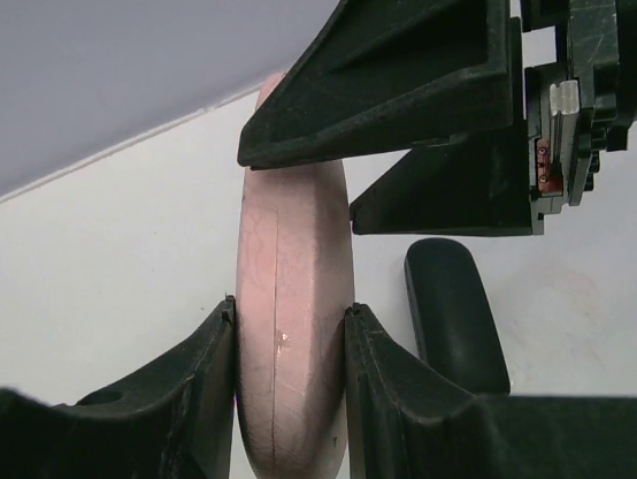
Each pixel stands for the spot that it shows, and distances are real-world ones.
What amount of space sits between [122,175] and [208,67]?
18.5 centimetres

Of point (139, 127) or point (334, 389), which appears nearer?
point (334, 389)

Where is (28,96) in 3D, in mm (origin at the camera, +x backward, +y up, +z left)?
(-501, 159, 322)

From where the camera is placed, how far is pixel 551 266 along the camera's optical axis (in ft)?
1.364

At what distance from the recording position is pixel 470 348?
33.6 centimetres

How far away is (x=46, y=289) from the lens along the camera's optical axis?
17.74 inches

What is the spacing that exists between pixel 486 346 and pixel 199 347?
286 mm

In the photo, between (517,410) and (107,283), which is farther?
(107,283)

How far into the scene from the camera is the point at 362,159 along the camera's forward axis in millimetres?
529

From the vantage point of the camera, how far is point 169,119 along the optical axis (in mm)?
619

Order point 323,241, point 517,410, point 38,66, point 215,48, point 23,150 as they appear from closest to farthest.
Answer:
point 517,410
point 323,241
point 38,66
point 23,150
point 215,48

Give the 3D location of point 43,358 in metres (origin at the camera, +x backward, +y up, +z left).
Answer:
(-0.402, -0.108, 0.251)

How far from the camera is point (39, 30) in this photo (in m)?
0.469

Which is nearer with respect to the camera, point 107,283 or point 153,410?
point 153,410

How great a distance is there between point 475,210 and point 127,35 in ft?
1.595

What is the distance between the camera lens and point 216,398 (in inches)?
3.83

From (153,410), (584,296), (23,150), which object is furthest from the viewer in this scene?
(23,150)

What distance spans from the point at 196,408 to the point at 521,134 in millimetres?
173

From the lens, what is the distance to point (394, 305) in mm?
405

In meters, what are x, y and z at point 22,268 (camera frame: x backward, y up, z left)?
(-0.471, -0.031, 0.314)

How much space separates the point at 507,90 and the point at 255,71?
61.0 cm

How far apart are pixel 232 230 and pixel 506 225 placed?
1.097 ft

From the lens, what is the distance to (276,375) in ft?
0.388
